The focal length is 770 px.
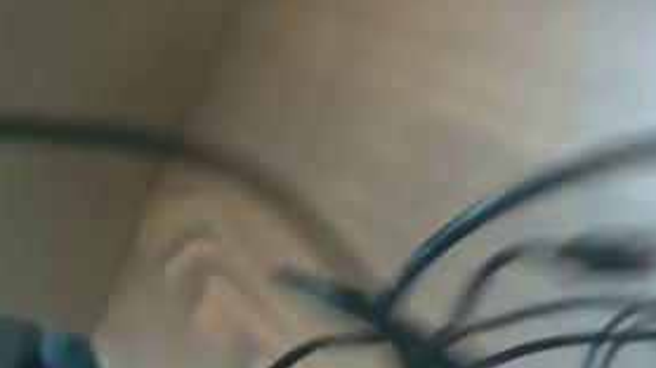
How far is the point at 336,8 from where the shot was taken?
0.690 metres

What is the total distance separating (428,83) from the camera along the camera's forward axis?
1.829 feet

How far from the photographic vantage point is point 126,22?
2.686 ft

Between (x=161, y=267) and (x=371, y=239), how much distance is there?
0.342 m

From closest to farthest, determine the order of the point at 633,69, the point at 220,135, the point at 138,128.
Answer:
1. the point at 633,69
2. the point at 220,135
3. the point at 138,128

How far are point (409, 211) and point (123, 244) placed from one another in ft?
1.549

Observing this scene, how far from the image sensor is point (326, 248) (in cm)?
59.6

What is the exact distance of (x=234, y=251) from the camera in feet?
2.314

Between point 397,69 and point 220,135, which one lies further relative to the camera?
point 220,135

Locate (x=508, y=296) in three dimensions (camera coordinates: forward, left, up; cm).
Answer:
(44.2, -10.4, -6.5)

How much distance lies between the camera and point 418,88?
0.563 m

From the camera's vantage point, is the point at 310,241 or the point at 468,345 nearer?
the point at 468,345

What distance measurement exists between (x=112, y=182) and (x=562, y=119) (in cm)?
56.8

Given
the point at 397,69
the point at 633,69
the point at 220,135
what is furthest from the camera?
the point at 220,135

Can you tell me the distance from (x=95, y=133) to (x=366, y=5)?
1.177ft

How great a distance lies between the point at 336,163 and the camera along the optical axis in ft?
2.028

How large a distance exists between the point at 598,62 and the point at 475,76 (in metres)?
0.096

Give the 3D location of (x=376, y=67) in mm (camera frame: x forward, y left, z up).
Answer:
(615, -39, 94)

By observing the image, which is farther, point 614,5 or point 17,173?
point 17,173

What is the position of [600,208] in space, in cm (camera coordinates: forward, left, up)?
(41.1, -14.7, -1.3)

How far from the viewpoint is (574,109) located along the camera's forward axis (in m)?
0.445

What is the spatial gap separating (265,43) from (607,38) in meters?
0.411

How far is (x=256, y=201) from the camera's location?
27.55 inches
